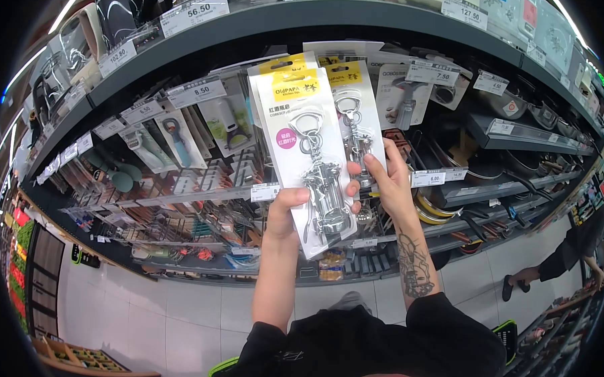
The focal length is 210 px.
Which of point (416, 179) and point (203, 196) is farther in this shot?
point (203, 196)

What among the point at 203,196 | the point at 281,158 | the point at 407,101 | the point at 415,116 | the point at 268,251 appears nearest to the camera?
the point at 281,158

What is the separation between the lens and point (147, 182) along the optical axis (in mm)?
616

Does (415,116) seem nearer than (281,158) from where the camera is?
No

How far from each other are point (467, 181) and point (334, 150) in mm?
580

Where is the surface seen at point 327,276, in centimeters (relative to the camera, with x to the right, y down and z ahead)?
(17.0, 60.6, 133.1)

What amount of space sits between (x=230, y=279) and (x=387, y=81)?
1.520 metres

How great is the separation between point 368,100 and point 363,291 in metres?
1.413

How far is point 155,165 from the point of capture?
18.74 inches

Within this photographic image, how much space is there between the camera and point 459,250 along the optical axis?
1194mm

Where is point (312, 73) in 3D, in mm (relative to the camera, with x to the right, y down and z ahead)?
(12, -143, 229)

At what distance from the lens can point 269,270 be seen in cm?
31.7

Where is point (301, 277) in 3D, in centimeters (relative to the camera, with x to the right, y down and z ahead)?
(-0.8, 60.2, 131.5)

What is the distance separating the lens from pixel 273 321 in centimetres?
33.3

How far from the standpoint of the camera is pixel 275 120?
0.742 feet

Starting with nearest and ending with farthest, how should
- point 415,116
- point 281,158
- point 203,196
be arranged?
point 281,158, point 415,116, point 203,196

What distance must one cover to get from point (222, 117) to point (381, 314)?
1.572m

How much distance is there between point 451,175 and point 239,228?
2.851 feet

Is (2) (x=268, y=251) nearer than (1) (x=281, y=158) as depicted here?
No

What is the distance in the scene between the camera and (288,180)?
0.243m

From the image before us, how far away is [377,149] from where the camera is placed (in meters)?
0.316

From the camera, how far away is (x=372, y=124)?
1.007 feet

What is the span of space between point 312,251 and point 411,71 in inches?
11.89
